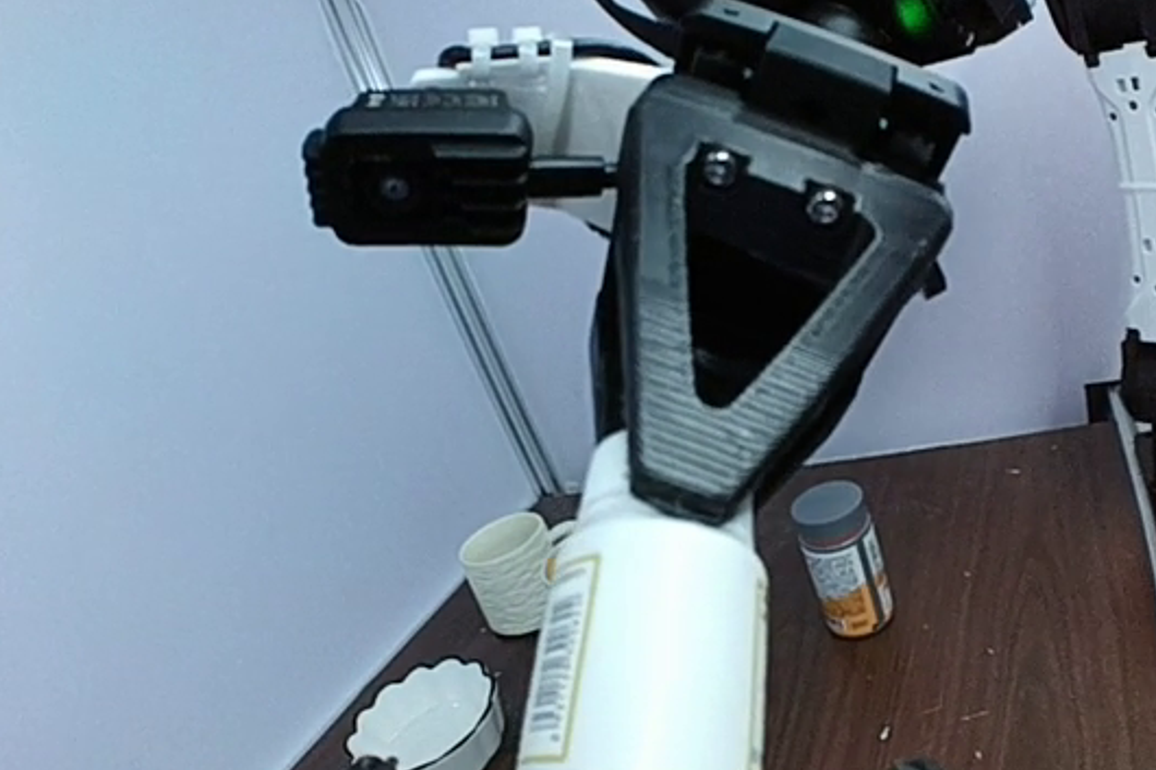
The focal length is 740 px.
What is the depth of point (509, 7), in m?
0.741
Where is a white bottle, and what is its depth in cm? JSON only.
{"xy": [648, 683], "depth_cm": 8.7}
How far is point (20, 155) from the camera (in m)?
0.482
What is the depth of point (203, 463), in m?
0.622
